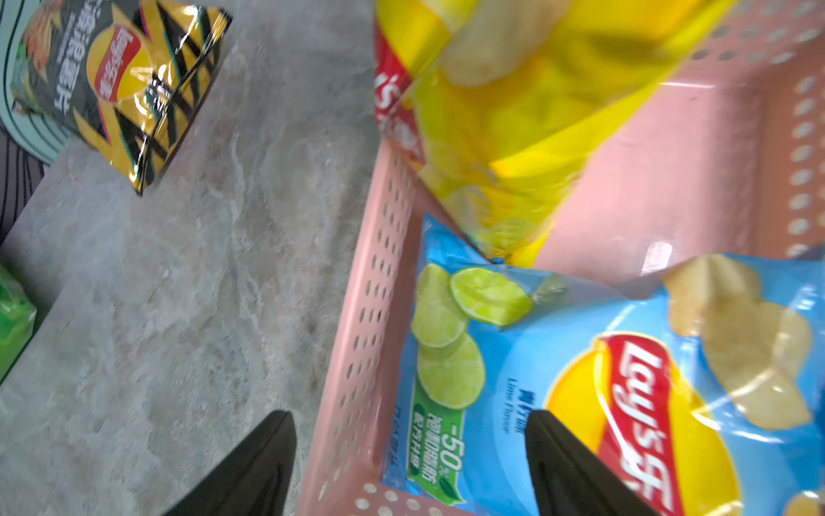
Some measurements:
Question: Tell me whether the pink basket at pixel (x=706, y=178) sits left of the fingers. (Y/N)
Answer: N.

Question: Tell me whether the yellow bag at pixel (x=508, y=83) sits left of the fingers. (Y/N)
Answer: N.

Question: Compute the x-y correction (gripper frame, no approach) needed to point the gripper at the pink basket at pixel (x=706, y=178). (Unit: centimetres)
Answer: The gripper should go 20.9 centimetres right and 4.6 centimetres up.

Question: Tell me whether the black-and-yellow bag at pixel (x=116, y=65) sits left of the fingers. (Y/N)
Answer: Y.

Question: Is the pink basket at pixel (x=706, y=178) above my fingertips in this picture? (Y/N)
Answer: Y.

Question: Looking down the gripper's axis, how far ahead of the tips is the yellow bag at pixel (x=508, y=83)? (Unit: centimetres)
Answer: Close to 3.1 centimetres.

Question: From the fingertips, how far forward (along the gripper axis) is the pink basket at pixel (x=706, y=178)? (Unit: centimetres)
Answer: 14.3 centimetres forward.

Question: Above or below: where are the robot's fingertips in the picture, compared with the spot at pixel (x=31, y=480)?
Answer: The robot's fingertips appear above the spot at pixel (x=31, y=480) in the picture.

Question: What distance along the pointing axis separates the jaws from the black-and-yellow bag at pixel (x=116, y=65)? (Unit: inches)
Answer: I'd say 9.1 inches.

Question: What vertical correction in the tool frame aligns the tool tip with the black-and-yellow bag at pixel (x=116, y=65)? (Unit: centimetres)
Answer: You'd move 11.8 centimetres up.

